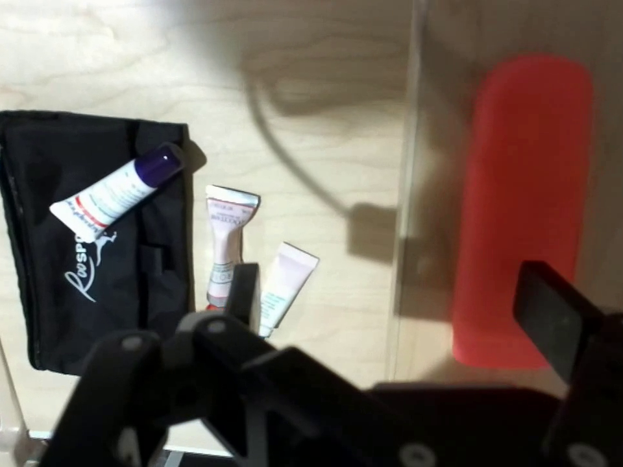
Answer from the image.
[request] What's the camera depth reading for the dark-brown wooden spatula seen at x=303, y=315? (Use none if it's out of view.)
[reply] none
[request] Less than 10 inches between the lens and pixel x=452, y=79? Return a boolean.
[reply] True
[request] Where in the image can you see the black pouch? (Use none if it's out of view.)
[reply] x=72, y=273
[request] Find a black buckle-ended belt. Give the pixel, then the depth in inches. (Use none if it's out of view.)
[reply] none
